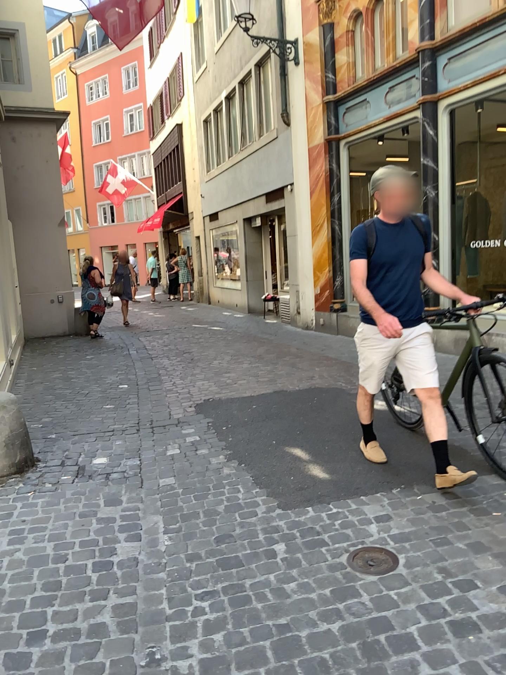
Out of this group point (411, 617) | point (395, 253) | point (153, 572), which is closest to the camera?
point (411, 617)

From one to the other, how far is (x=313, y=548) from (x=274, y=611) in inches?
17.2

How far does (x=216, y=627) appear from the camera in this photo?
1996mm

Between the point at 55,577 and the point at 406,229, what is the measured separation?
7.88ft

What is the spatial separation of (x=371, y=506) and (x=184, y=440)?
165 cm

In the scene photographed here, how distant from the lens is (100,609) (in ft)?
7.01

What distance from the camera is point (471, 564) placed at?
7.33 ft

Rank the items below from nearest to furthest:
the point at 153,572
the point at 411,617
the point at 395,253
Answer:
the point at 411,617 < the point at 153,572 < the point at 395,253

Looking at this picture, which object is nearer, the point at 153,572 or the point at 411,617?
the point at 411,617

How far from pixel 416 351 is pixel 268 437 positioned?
1.33 metres

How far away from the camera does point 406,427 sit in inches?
154

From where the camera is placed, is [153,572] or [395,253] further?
[395,253]

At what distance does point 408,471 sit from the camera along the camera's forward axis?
10.3ft

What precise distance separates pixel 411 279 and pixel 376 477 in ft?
3.65

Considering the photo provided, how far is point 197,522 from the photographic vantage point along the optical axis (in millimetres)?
2752

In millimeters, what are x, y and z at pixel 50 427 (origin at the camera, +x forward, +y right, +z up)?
(4457, -1620, -727)

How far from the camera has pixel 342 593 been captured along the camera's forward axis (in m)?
2.12

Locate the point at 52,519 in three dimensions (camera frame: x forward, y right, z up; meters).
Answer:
(2.84, -1.02, -0.93)

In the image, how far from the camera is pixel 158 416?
4.70 meters

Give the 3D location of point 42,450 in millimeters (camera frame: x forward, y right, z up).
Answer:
(3869, -1460, -795)

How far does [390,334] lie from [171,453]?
176 centimetres

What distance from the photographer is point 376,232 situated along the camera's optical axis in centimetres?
301
